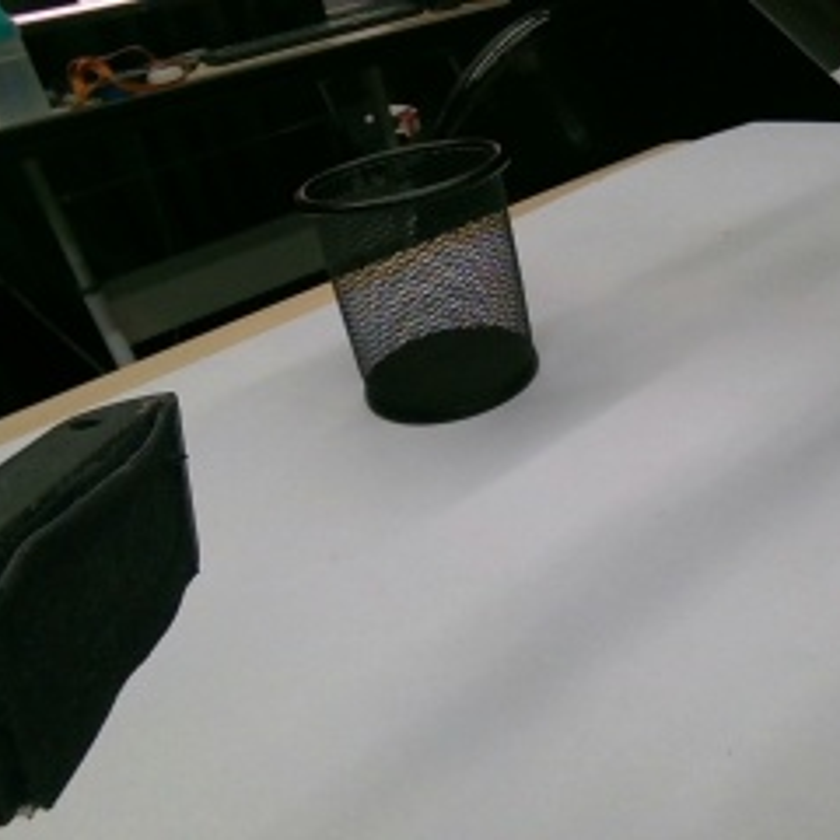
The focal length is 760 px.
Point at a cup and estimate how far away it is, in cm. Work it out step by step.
Position in the image: (432, 278)
Opposite edges: (392, 151), (479, 410)
Size in the image = √((479 − 392)² + (410 − 151)²) = 273 px
Real size ≈ 11.9 cm
Distance from the camera = focal length × real size ÷ size in the image = 760 × 11.9 ÷ 273 = 33.1 cm
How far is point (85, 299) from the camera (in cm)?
151.2
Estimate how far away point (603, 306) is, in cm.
40.7
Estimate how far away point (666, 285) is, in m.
0.42
